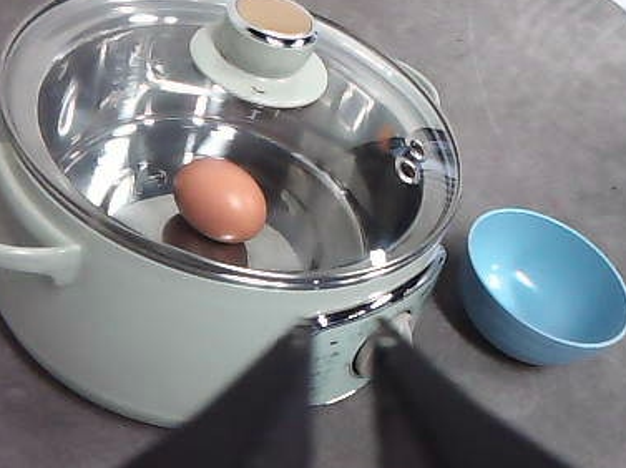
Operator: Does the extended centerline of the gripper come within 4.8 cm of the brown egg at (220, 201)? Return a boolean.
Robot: false
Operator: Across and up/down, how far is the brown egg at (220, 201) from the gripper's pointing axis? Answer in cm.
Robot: 6.7 left, 7.8 down
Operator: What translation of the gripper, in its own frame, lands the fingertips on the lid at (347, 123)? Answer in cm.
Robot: 0.3 right, 5.5 down, 34.5 forward
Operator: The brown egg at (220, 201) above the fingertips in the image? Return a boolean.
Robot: true
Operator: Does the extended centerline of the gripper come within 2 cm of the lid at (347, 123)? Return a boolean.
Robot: false
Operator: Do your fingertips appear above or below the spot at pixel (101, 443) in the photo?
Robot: above
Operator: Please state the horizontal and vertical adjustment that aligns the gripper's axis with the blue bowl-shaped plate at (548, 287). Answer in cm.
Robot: 14.8 right, 18.4 down
